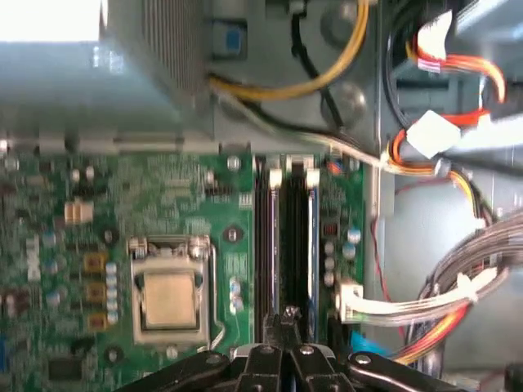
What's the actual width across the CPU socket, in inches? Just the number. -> 1.8
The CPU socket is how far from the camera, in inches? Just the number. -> 7.7
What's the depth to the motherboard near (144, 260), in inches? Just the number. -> 7.7
